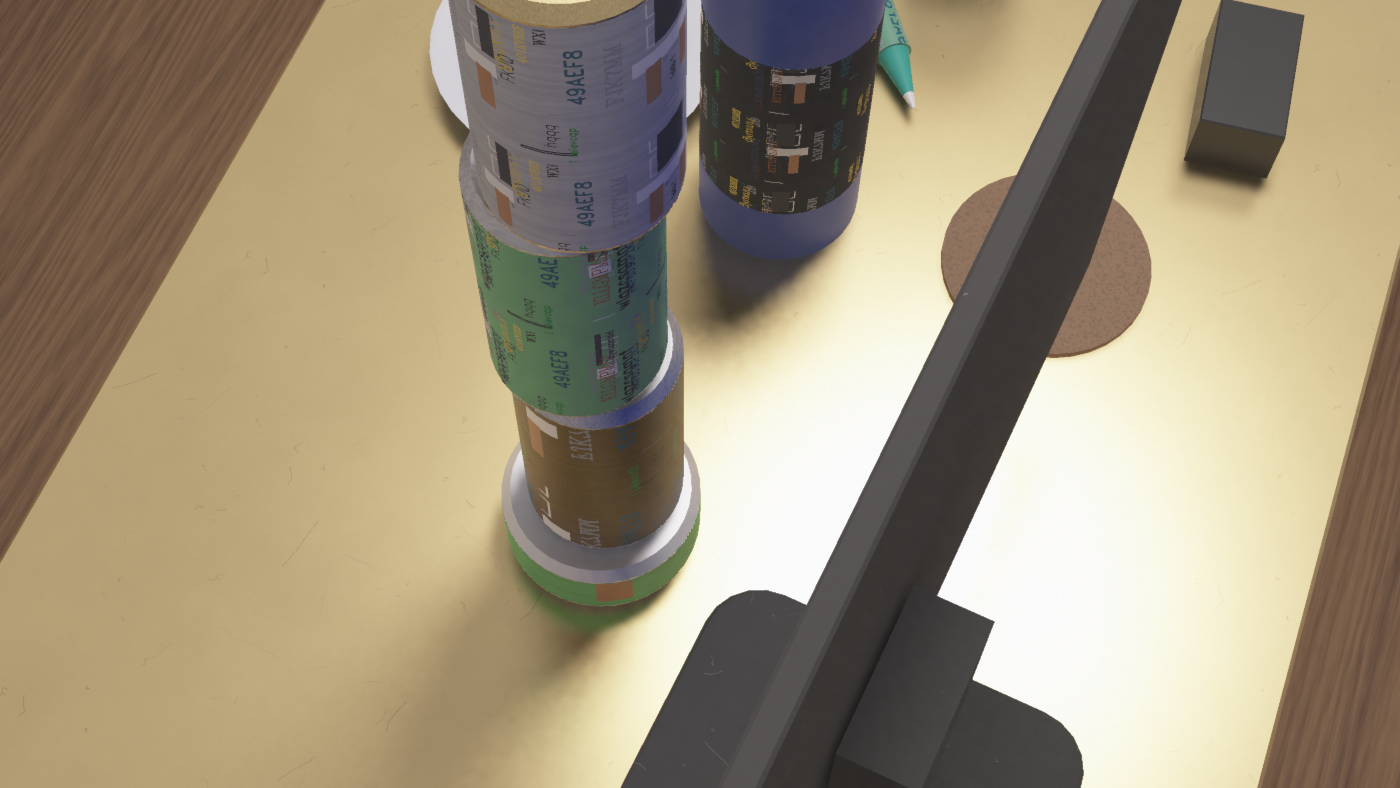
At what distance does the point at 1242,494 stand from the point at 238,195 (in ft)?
1.59

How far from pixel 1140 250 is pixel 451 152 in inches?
13.02

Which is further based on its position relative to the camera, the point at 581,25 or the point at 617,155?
the point at 617,155

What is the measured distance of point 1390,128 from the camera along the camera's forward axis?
99.0 centimetres

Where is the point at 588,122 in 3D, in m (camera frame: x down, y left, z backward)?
(-0.075, 0.031, -0.564)

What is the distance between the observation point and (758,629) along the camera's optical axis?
86.0 centimetres

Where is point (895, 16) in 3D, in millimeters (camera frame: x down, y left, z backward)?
(-185, -96, -998)

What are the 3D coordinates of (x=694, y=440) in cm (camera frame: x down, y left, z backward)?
(2.1, 0.2, -91.1)

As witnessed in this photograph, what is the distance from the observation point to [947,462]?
52.8cm

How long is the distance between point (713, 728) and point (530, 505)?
0.396ft

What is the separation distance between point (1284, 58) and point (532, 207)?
19.52 inches

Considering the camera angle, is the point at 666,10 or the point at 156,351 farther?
the point at 156,351

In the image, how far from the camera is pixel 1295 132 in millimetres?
988

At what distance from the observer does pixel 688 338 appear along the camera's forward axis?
0.93m

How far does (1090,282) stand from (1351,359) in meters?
0.12

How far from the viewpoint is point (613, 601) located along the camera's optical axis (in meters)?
0.87

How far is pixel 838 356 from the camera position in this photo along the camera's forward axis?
931 millimetres

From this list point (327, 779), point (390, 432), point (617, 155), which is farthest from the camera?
point (390, 432)

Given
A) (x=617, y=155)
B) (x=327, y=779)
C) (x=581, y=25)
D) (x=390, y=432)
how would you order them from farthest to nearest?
(x=390, y=432) > (x=327, y=779) > (x=617, y=155) > (x=581, y=25)

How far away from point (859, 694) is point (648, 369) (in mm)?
193

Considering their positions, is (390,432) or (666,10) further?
(390,432)

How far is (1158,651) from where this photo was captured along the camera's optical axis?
2.847ft

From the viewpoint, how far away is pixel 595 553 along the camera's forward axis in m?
0.85
